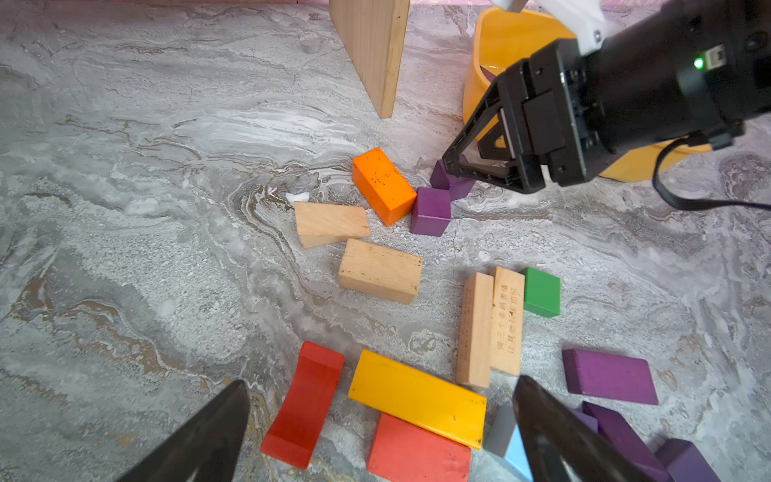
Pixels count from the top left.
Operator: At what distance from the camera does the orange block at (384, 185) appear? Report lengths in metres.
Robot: About 0.233 meters
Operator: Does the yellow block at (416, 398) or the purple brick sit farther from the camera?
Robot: The purple brick
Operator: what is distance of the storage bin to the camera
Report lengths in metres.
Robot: About 0.334 meters
